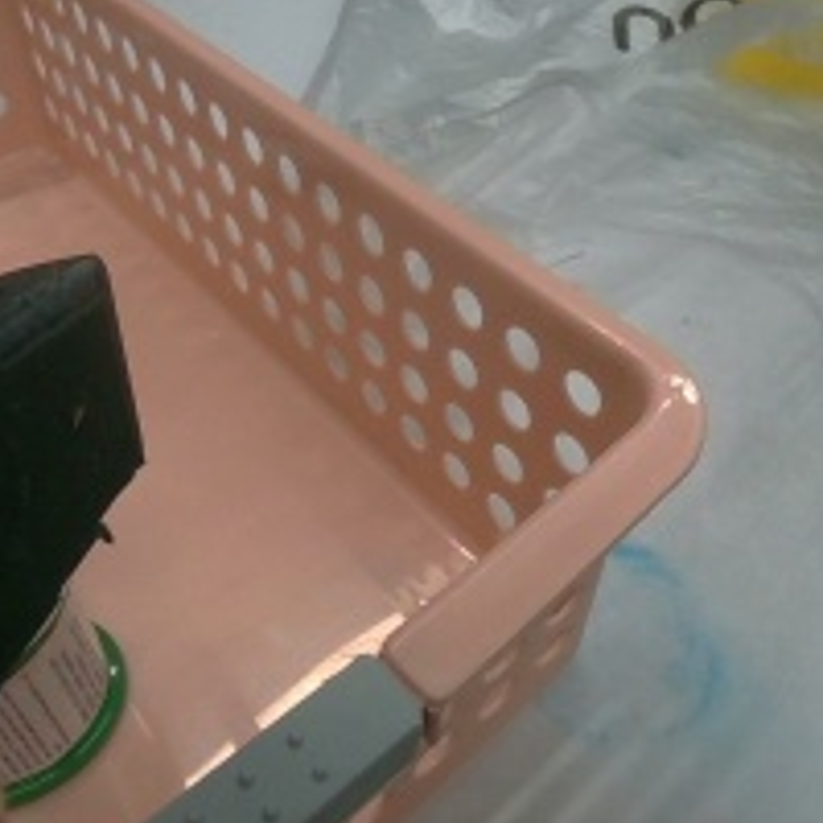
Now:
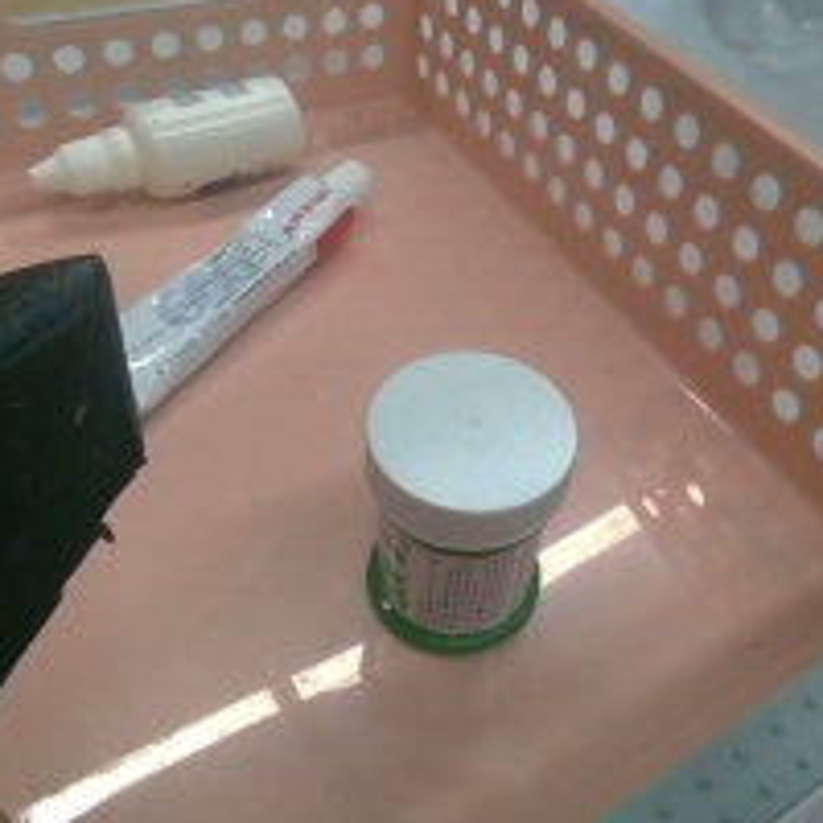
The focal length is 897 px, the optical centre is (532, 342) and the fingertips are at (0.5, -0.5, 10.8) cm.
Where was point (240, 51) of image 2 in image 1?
out of view
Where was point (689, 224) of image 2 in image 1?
[322, 277]
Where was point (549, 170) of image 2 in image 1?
[196, 225]
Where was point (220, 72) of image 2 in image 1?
out of view
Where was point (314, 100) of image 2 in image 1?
out of view
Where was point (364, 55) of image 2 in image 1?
out of view
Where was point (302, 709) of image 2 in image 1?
out of view
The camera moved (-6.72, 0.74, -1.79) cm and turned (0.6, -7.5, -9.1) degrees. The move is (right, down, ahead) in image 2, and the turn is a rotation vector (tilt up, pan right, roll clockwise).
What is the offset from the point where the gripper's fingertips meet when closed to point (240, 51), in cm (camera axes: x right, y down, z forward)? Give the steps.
Match in image 1: out of view, so can't triangulate
Depth ≈ 31.1 cm
Right of the camera = (x − centre x) × depth / focal length = (240 − 532) × 31.1 / 897 = -10.1 cm
Down from the camera = (y − centre y) × depth / focal length = (51 − 342) × 31.1 / 897 = -10.1 cm
Offset = (right, down, depth) − fingertips = (-10.1, -10.1, 31.1) − (0.5, -0.5, 10.8) = (-10.6, -9.6, 20.3) cm
Between the fingers? no
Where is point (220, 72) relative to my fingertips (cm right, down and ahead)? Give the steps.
Match in image 1: out of view, so can't triangulate
Depth ≈ 31.1 cm
Right of the camera ≈ -10.9 cm
Down from the camera ≈ -9.5 cm
Offset = (right, down, depth) − fingertips = (-10.9, -9.5, 31.1) − (0.5, -0.5, 10.8) = (-11.4, -9.0, 20.3) cm
Between the fingers? no
